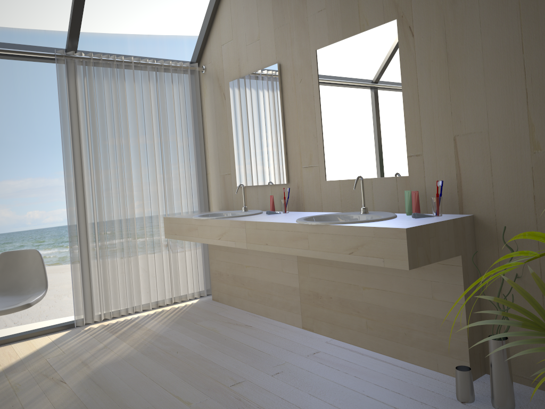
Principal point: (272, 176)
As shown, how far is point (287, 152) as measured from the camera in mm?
3400

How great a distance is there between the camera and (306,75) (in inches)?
125

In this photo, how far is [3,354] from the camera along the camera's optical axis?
310 cm

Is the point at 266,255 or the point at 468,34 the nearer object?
the point at 468,34

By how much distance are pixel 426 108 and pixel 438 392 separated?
1.38 m

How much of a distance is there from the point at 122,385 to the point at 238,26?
271 cm

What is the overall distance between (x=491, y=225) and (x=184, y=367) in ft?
5.90

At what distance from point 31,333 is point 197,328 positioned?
48.0 inches

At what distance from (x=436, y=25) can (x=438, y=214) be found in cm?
96

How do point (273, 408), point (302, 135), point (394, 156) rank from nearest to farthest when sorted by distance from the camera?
1. point (273, 408)
2. point (394, 156)
3. point (302, 135)

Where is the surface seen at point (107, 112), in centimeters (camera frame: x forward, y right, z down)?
(376, -131, -51)

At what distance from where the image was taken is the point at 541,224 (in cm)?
205

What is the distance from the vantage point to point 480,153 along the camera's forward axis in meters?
2.25

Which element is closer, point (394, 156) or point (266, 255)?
point (394, 156)

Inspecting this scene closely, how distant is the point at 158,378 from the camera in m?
2.52

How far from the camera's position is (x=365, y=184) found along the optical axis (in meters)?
2.83

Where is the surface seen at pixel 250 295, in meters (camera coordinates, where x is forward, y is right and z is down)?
(3.64, -0.17, 0.92)

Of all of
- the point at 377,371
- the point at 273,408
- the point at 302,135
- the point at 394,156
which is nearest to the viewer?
the point at 273,408

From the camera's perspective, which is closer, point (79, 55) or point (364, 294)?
point (364, 294)

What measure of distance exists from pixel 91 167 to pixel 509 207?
2898 mm

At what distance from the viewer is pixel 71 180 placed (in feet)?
11.6

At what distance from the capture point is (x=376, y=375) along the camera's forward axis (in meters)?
2.36

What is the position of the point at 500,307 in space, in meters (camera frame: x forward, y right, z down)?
(2.21, 1.07, 0.62)
